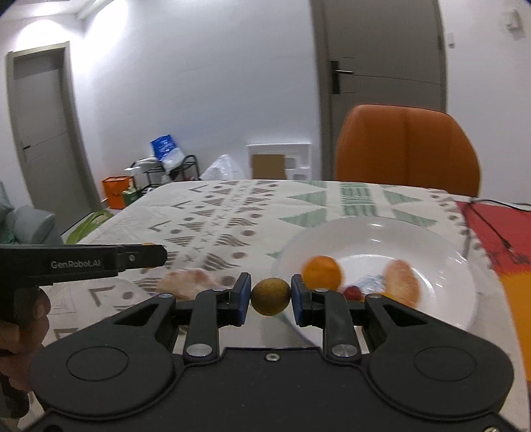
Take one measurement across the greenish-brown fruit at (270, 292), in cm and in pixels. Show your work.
True span ≈ 2.0 cm
Endpoints: (270, 277), (270, 316)
Apparent span = 316 - 277 = 39 px
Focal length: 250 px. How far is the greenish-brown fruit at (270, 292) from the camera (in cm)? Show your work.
Depth = focal length · true span / apparent span = 250 · 2.0 / 39 = 12.8 cm
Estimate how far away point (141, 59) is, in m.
1.576
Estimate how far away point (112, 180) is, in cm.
211.4
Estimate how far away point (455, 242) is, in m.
0.279
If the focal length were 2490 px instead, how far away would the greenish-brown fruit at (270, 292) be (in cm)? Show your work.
Depth = focal length · true span / apparent span = 2490 · 2.0 / 39 = 127.7 cm
